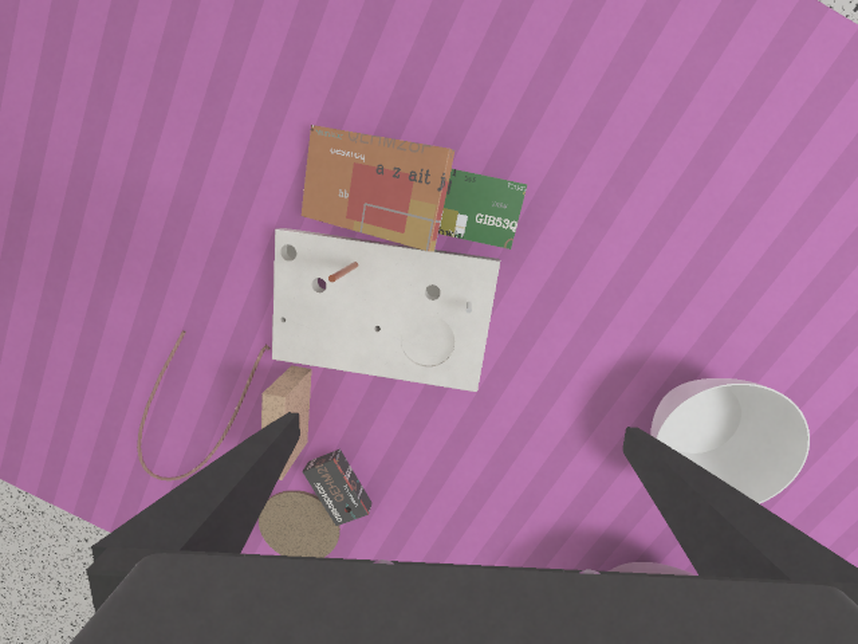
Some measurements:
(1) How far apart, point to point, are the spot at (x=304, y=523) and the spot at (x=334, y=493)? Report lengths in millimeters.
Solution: roughly 67 millimeters
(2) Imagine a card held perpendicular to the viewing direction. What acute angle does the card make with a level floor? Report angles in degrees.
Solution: roughly 17°
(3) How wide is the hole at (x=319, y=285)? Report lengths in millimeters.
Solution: roughly 13 millimeters
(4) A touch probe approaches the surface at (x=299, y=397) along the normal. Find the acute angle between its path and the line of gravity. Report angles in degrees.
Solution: roughly 90°
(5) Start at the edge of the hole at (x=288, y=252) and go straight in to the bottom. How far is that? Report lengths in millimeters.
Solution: roughly 13 millimeters
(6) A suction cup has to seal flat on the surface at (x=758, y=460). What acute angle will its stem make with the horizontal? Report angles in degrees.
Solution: roughly 22°
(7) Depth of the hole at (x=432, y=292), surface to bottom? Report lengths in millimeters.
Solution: roughly 14 millimeters
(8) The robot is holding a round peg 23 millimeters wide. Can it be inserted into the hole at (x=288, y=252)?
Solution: no
